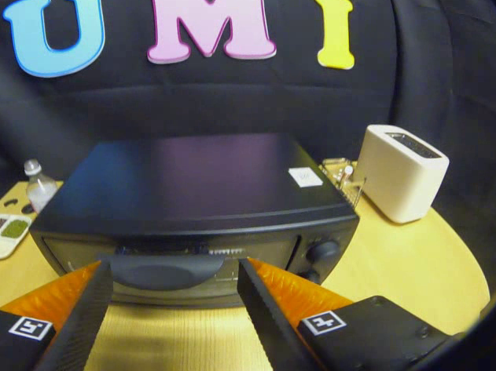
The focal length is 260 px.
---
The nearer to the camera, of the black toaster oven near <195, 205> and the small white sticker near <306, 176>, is the black toaster oven.
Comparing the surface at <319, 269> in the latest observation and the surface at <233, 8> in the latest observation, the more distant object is the surface at <233, 8> in the latest observation.
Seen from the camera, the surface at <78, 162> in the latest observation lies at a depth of 65.9 centimetres.
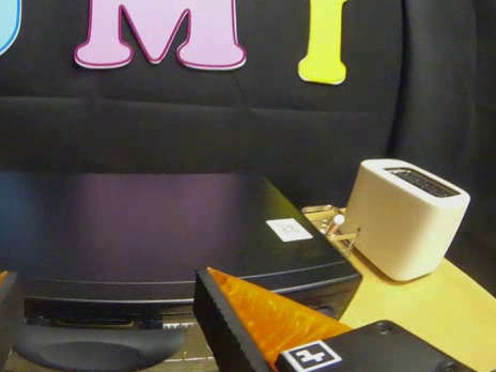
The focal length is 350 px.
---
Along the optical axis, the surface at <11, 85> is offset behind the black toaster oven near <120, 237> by 27.2 centimetres.
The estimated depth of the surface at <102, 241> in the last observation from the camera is 24.1 centimetres.
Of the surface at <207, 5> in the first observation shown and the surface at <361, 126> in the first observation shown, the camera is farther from the surface at <361, 126> in the first observation shown.
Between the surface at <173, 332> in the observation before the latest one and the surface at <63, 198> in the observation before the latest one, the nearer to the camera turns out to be the surface at <63, 198> in the observation before the latest one.
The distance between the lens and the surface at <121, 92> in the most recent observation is 63.1 centimetres.
